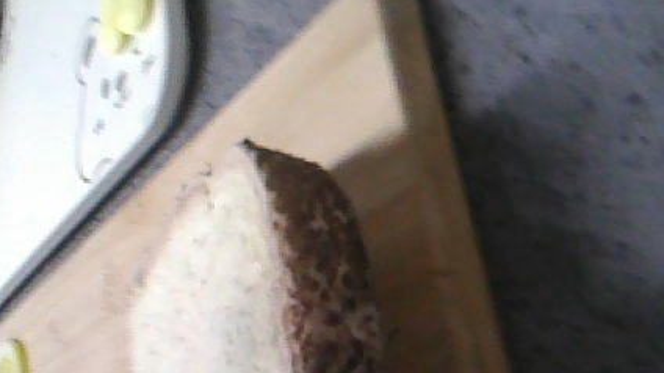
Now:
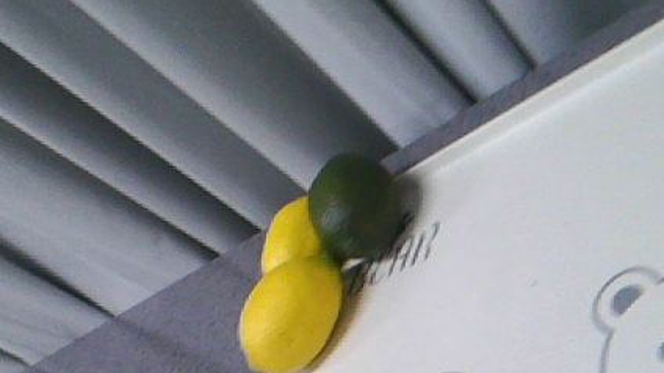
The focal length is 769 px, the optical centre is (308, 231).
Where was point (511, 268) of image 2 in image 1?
[46, 45]
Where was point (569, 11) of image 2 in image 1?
out of view
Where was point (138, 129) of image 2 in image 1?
out of view
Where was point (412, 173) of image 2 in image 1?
out of view
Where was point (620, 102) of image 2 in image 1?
out of view
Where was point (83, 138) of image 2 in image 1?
out of view
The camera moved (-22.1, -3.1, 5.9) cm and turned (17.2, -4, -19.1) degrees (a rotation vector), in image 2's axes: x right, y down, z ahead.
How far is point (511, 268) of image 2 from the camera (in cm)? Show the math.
Match in image 1: (46, 45)
Lens distortion: small
Without the rotation = (46, 45) rotated by (-17.2, 4, 19.1) degrees = (147, 215)
Disparity in x = 147 − 511 = -364 px
Pixels from centre = 147 − 308 = -161 px
Depth = (focal length × move right − pixels from centre × move ahead) ÷ disparity = (769 × (-22.1) − (-161) × 5.9) ÷ (-364) = (-16994.9 − (-949.9)) ÷ (-364) = -16045 ÷ (-364) = 44.1 cm
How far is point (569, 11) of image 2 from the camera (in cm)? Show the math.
Match in image 1: out of view, so can't triangulate
Depth ≈ 53.3 cm
